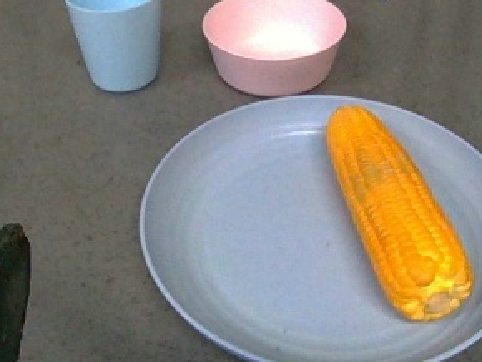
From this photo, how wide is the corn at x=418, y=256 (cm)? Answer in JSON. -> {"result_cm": 4.5}
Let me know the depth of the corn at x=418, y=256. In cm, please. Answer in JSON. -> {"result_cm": 33.7}
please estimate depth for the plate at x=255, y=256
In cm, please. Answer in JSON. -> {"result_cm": 39.6}
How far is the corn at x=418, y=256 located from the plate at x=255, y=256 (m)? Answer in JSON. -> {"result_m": 0.102}
